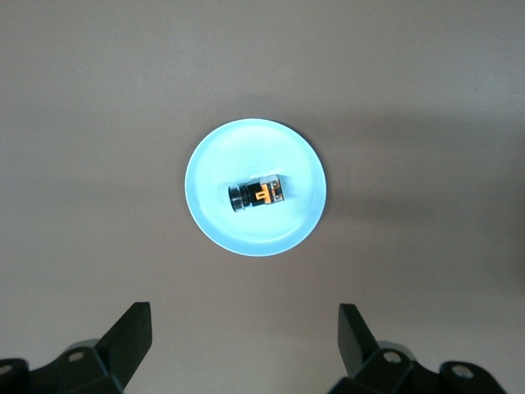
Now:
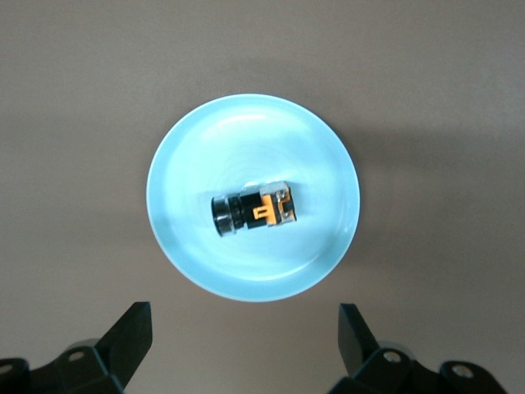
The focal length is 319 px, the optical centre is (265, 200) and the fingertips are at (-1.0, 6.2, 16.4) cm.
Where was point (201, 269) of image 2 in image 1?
[221, 235]
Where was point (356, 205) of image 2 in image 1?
[324, 190]
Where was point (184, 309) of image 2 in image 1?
[209, 264]
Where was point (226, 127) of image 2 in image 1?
[237, 140]
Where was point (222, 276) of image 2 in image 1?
[236, 240]
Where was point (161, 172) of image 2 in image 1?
[194, 171]
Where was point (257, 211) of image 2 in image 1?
[258, 194]
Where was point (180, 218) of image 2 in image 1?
[207, 200]
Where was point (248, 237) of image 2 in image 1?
[253, 212]
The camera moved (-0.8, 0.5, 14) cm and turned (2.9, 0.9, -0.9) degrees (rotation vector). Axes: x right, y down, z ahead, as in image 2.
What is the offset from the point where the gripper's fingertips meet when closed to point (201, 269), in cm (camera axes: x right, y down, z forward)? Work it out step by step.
Match in image 1: (221, 235)
Lens distortion: small
Without the rotation = (221, 235) rotated by (-2.9, -0.9, 0.9) degrees = (215, 251)
Parallax in y = 251 - 269 = -18 px
Pixels from centre = 251 - 200 = 51 px
Depth = (focal length * move down - pixels from centre * move ahead) / parallax = (319 * 0.5 - 51 * 14) / (-18) = (159.5 - 714) / (-18) = -554.5 / (-18) = 30.8 cm
Right of the camera = (x - centre x) * depth / focal length = (201 - 265) * 30.8 / 319 = -6.2 cm
Down from the camera = (y - centre y) * depth / focal length = (269 - 200) * 30.8 / 319 = 6.7 cm
From the fingertips = (right, down, depth) - fingertips = (-6.2, 6.7, 30.8) - (-1.0, 6.2, 16.4) = (-5.2, 0.5, 14.4) cm
Between the fingers? no
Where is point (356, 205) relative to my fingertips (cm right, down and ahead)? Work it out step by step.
Match in image 1: (324, 190)
Lens distortion: small
Without the rotation = (324, 190) rotated by (-2.9, -0.9, 0.9) degrees = (319, 207)
Parallax in x = 319 - 356 = -37 px
Pixels from centre = 319 - 265 = 54 px
Depth = (focal length * move right - pixels from centre * move ahead) / parallax = (319 * (-0.8) - 54 * 14) / (-37) = (-255.2 - 756) / (-37) = -1011.2 / (-37) = 27.3 cm
Right of the camera = (x - centre x) * depth / focal length = (356 - 265) * 27.3 / 319 = 7.8 cm
Down from the camera = (y - centre y) * depth / focal length = (205 - 200) * 27.3 / 319 = 0.4 cm
From the fingertips = (right, down, depth) - fingertips = (7.8, 0.4, 27.3) - (-1.0, 6.2, 16.4) = (8.8, -5.8, 10.9) cm
Between the fingers? no
